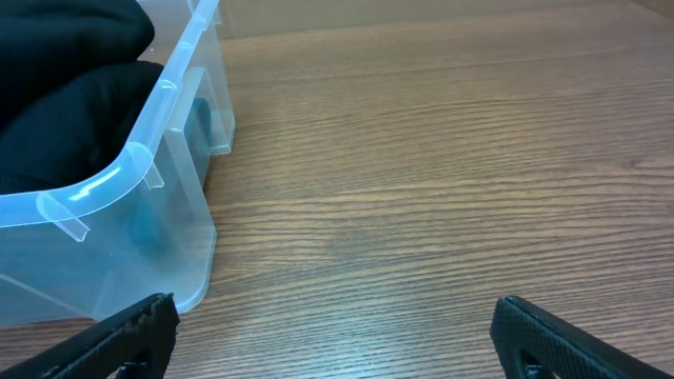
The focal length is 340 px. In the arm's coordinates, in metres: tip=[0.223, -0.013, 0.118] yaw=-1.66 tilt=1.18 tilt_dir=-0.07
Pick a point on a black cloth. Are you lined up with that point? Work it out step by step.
Black cloth: at (76, 82)
Going straight down, the gripper lands: below the image
Gap right in the image: about -0.166 m
Gap up in the image: about 0.156 m
Image right, in the arm's axes = (cos(yaw), sin(yaw)) = (cos(-1.66), sin(-1.66)) = (-0.089, -0.996)
Image up, in the arm's axes = (-sin(yaw), cos(yaw)) = (0.996, -0.089)
Move = gap right * image right + gap up * image up = -0.166 * (-0.089, -0.996) + 0.156 * (0.996, -0.089) = (0.170, 0.151) m
New position = tip + move = (0.223, -0.013) + (0.170, 0.151) = (0.393, 0.138) m
Length of the move = sqrt(0.170^2 + 0.151^2) = 0.227 m
Lined up (within 0.02 m)? 0.227 >= 0.02, so no
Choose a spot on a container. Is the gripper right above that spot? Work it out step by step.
Container: at (108, 237)
Going straight down, the gripper lands: below the image
Gap right in the image: about -0.112 m
Gap up in the image: about 0.055 m
Image right, in the arm's axes = (cos(yaw), sin(yaw)) = (cos(-1.66), sin(-1.66)) = (-0.089, -0.996)
Image up, in the arm's axes = (-sin(yaw), cos(yaw)) = (0.996, -0.089)
Move = gap right * image right + gap up * image up = -0.112 * (-0.089, -0.996) + 0.055 * (0.996, -0.089) = (0.065, 0.107) m
New position = tip + move = (0.223, -0.013) + (0.065, 0.107) = (0.288, 0.094) m
Length of the move = sqrt(0.065^2 + 0.107^2) = 0.125 m
Lined up (within 0.02 m)? 0.125 >= 0.02, so no
